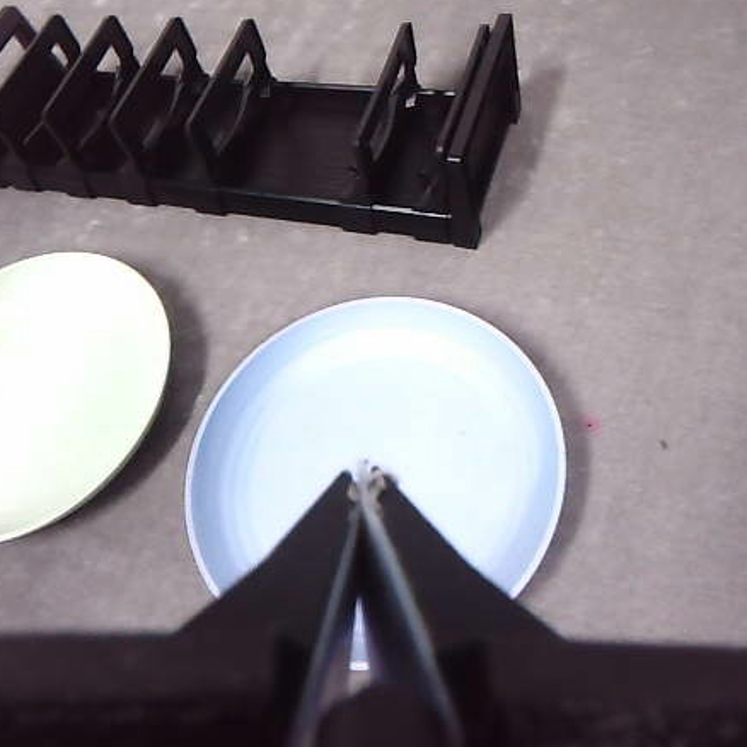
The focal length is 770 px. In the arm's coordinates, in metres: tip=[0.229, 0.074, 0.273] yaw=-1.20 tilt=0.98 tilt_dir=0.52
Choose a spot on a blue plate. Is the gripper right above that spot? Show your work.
Blue plate: pixel (382, 428)
Spot straight below the gripper: (487, 718)
Error right in the picture ≈ -0.046 m
Error up in the picture ≈ 0.146 m
Picture right, in the arm's axes = (cos(yaw), sin(yaw)) = (cos(-1.20), sin(-1.20)) = (0.362, -0.932)
Picture up, in the arm's axes = (-sin(yaw), cos(yaw)) = (0.932, 0.362)
Move = error right * picture right + error up * picture up = -0.046 * (0.362, -0.932) + 0.146 * (0.932, 0.362) = (0.119, 0.096) m
New position = tip + move = (0.229, 0.074) + (0.119, 0.096) = (0.348, 0.170) m
Length of the move = sqrt(0.119^2 + 0.096^2) = 0.153 m
Lined up (within 0.02 m)? 0.153 >= 0.02, so no
